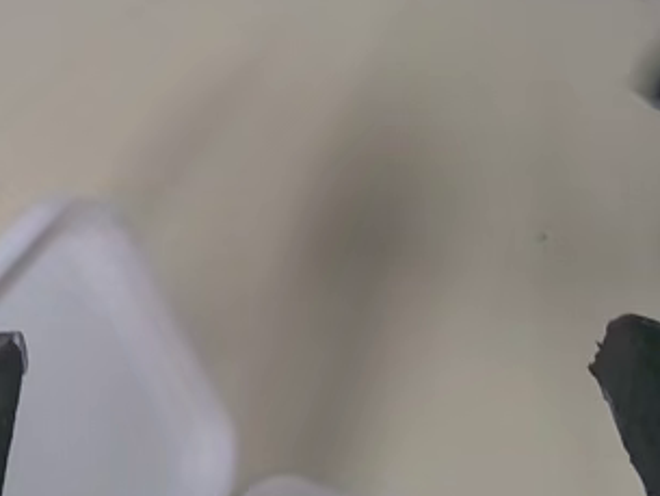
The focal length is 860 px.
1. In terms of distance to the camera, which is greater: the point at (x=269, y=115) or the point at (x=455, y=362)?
The point at (x=269, y=115).
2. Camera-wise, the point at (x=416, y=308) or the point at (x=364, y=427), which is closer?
The point at (x=364, y=427).
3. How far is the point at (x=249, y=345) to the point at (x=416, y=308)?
Roughly 2.7 in.
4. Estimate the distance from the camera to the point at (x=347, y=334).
Roughly 11.5 in.
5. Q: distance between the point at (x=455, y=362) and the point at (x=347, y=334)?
Roughly 1.5 in.
